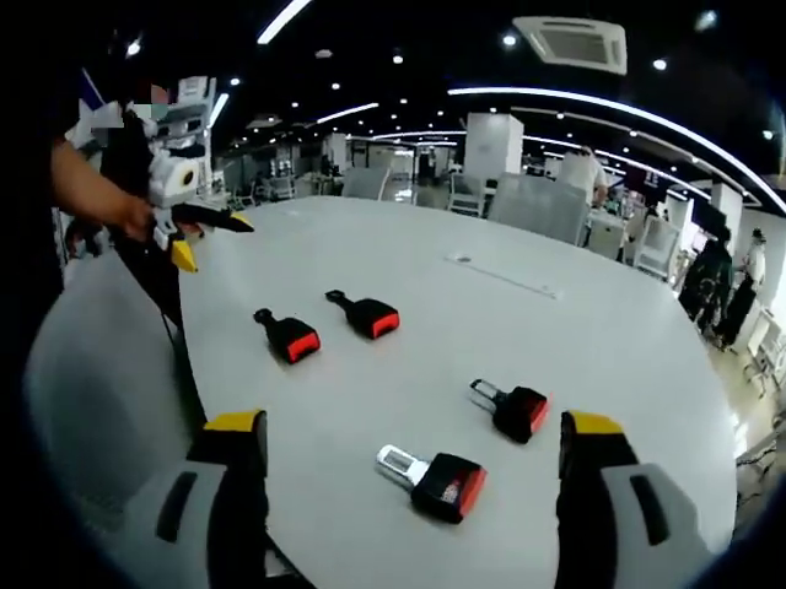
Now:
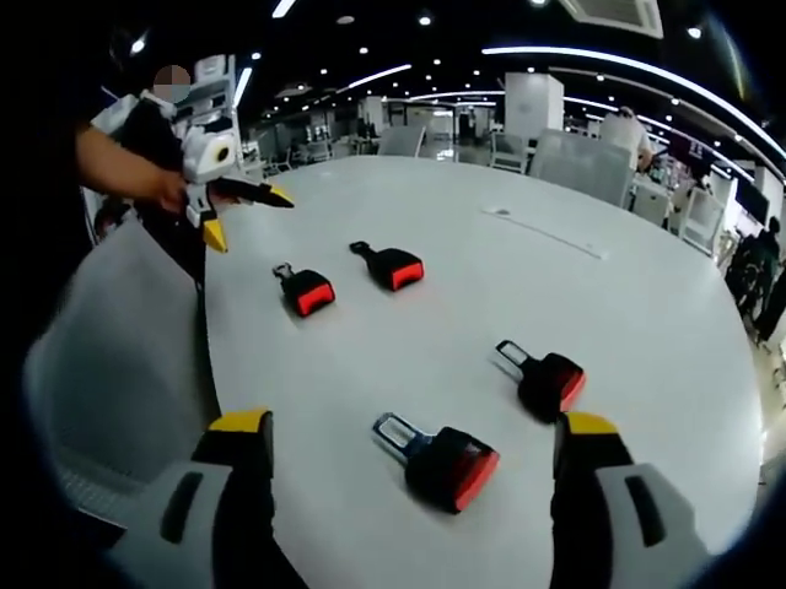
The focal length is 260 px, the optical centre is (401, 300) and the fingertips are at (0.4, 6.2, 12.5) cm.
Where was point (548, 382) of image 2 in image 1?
[517, 410]
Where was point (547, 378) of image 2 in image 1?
[516, 407]
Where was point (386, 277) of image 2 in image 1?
[366, 327]
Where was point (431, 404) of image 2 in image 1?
[421, 436]
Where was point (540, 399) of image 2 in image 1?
[513, 425]
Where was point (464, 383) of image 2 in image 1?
[446, 417]
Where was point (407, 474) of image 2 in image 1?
[411, 495]
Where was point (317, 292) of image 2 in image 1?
[304, 340]
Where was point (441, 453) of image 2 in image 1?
[438, 474]
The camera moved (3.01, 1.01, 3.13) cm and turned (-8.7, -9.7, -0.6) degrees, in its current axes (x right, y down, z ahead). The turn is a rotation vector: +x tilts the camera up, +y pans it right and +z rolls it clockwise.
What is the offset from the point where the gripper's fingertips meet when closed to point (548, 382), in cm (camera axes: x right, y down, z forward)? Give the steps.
Same point in image 1: (517, 410)
Lens distortion: too large to triangulate
Depth by eye ≈ 17.1 cm
Right of the camera ≈ 11.3 cm
Down from the camera ≈ 6.3 cm
From the fingertips = (right, down, depth) − fingertips = (11.3, 6.3, 17.1) − (0.4, 6.2, 12.5) = (10.9, 0.1, 4.6) cm
Would the fingertips close on that exact spot? no
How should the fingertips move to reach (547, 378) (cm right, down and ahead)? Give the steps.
Same point in image 1: (516, 407)
Lens distortion: too large to triangulate
Depth by eye ≈ 17.3 cm
Right of the camera ≈ 11.3 cm
Down from the camera ≈ 6.1 cm
From the fingertips = (right, down, depth) − fingertips = (11.3, 6.1, 17.3) − (0.4, 6.2, 12.5) = (10.9, -0.1, 4.8) cm
Would the fingertips close on that exact spot? no
